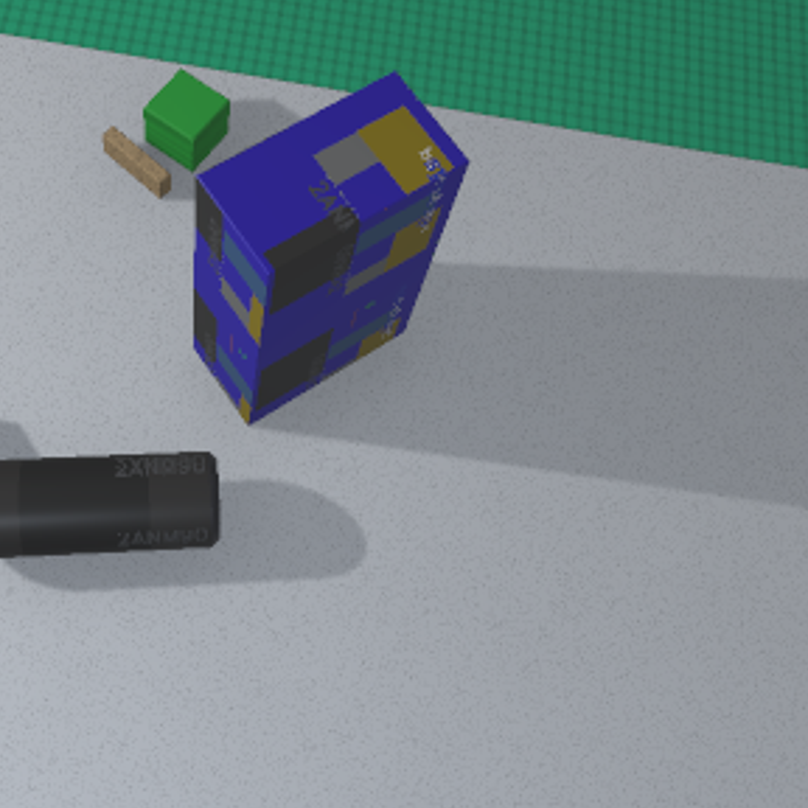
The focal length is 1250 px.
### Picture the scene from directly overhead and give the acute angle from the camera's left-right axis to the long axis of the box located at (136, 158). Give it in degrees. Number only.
40

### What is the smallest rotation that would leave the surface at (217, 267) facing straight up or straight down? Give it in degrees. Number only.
90

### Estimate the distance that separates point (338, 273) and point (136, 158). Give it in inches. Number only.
8.8

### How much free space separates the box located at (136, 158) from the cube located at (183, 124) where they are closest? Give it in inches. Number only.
0.6

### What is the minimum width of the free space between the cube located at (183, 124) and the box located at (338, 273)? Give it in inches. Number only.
4.1

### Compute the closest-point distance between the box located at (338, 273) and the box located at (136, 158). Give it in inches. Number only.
3.8

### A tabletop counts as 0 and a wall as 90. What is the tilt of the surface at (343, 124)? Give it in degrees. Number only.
0

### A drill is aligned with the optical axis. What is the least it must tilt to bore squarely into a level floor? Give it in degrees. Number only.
23

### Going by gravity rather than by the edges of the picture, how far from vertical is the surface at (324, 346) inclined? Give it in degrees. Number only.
0

